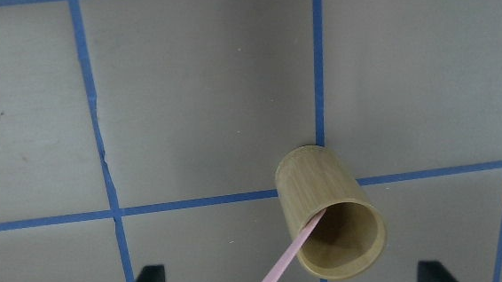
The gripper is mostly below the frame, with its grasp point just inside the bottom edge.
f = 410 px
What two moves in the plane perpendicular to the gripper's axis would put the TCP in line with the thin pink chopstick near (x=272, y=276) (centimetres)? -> Left by 0.1 centimetres and down by 7.9 centimetres.
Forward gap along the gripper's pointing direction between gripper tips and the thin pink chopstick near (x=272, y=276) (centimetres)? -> 16.2 centimetres.
